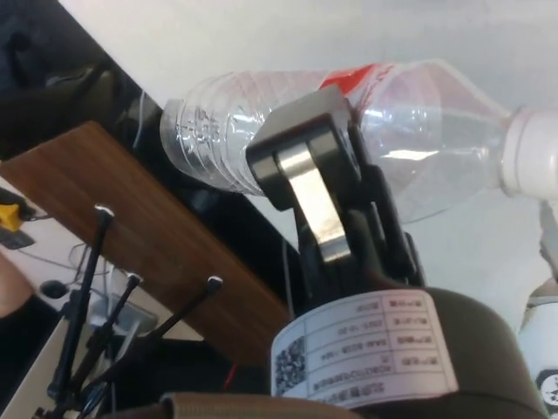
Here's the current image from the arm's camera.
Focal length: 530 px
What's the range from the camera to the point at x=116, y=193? Depth: 0.966 metres.
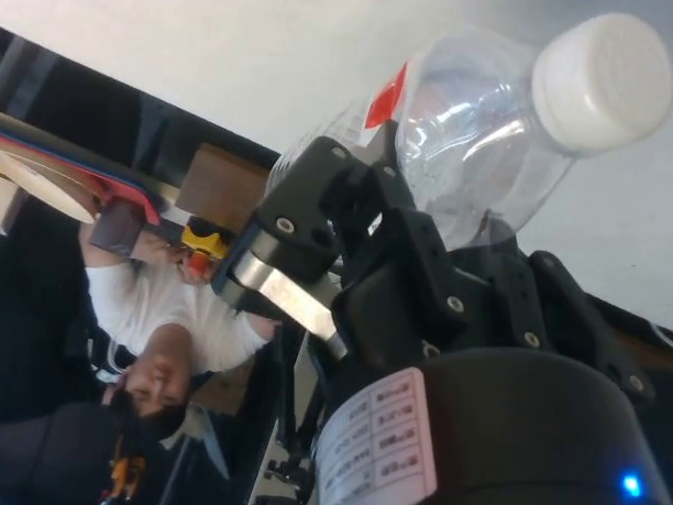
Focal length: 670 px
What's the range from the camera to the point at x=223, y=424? Depth: 3.532 metres.
